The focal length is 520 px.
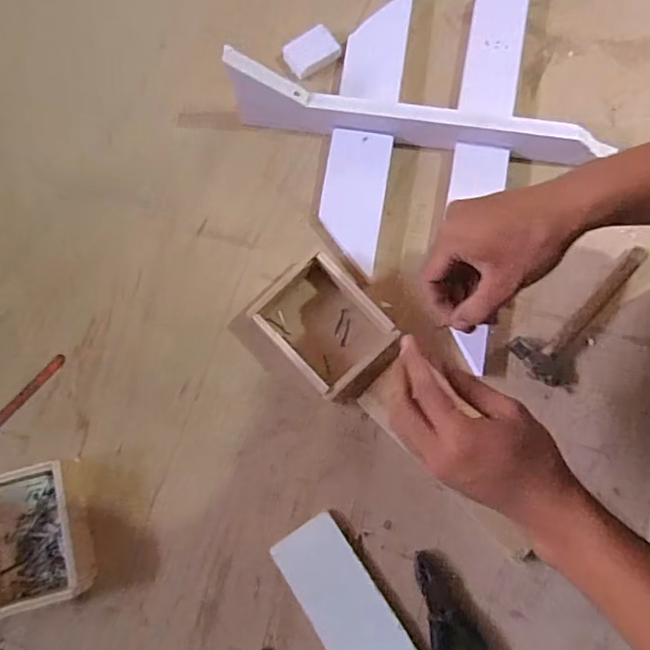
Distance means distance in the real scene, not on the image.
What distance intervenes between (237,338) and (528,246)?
0.335 metres

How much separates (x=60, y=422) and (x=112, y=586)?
17.7cm

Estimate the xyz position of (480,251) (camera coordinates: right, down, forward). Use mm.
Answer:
(114, -54, 383)

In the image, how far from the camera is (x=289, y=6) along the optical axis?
2.206 feet

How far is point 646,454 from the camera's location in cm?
54.4

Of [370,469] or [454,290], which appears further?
[370,469]

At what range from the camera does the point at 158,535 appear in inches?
20.58

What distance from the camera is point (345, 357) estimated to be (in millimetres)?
562

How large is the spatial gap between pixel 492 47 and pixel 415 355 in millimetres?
448

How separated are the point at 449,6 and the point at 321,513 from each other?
632mm

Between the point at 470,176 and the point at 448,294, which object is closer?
the point at 448,294

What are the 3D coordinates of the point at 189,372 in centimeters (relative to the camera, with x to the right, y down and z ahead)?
(-14.9, 5.2, 57.2)

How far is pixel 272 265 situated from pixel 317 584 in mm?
344

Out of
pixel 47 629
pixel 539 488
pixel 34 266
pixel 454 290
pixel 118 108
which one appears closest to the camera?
pixel 539 488

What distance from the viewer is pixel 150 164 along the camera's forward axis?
0.637 m

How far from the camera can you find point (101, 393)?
0.566m

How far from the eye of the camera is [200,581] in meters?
0.506

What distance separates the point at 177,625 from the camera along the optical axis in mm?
489

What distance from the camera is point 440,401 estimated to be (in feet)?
1.215

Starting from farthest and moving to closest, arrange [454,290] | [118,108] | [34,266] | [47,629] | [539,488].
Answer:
[118,108]
[34,266]
[47,629]
[454,290]
[539,488]

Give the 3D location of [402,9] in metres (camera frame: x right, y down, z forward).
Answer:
(0.095, -0.387, 0.640)

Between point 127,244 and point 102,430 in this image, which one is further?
point 127,244

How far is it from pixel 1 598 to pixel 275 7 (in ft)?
2.433
